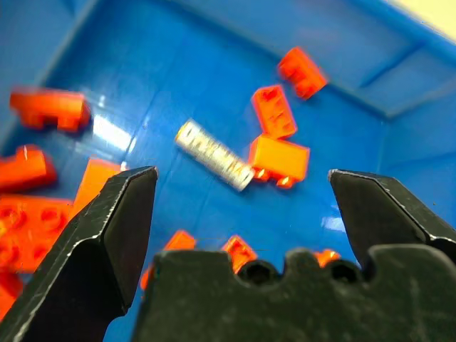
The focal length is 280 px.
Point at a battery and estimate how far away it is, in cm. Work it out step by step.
Location: (213, 154)
Endpoints: (179, 128), (248, 183)
Span in the image = √((248 - 179)² + (183 - 128)²) = 88 px
Physical span ≈ 5.0 cm
Distance from the camera = focal length × physical span / span in the image = 280 × 5.0 / 88 = 15.9 cm
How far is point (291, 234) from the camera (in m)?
0.174
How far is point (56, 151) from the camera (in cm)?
14.5
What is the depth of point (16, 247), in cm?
11.9
